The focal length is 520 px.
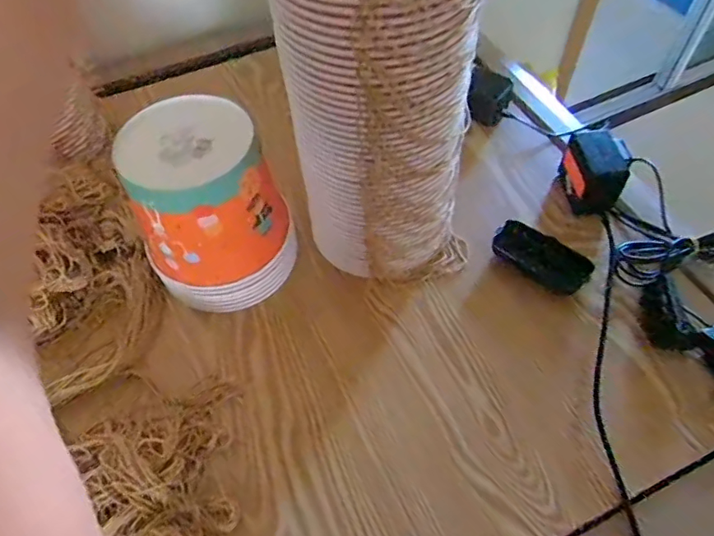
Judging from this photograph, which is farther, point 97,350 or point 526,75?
point 526,75

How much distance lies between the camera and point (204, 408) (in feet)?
1.708

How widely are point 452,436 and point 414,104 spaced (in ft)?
1.028

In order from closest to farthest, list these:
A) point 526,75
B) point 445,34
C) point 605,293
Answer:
point 445,34, point 605,293, point 526,75

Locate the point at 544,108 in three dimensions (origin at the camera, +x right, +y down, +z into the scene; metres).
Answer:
(0.282, -0.240, 0.779)

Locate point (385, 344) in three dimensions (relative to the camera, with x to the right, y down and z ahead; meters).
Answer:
(0.031, 0.084, 0.566)

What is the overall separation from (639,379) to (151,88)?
78.1 centimetres

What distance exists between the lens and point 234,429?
0.512 meters

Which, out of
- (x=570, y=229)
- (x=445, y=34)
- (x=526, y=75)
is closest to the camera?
(x=445, y=34)

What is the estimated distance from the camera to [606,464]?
480 millimetres

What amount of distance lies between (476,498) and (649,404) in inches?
7.82

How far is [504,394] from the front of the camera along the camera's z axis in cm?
53.0

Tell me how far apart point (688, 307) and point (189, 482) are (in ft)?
1.759

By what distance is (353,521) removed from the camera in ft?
1.548

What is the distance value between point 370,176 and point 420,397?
231 millimetres

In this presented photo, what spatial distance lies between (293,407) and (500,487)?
21.2 centimetres

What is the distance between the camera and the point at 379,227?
52.2cm

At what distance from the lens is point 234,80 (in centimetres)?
83.3

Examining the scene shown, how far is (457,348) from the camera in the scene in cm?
56.2

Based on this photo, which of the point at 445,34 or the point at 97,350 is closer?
the point at 445,34

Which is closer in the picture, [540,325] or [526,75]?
[540,325]

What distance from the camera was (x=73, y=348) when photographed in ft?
1.821

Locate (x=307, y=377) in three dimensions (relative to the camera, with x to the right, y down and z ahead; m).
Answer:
(-0.052, 0.115, 0.546)
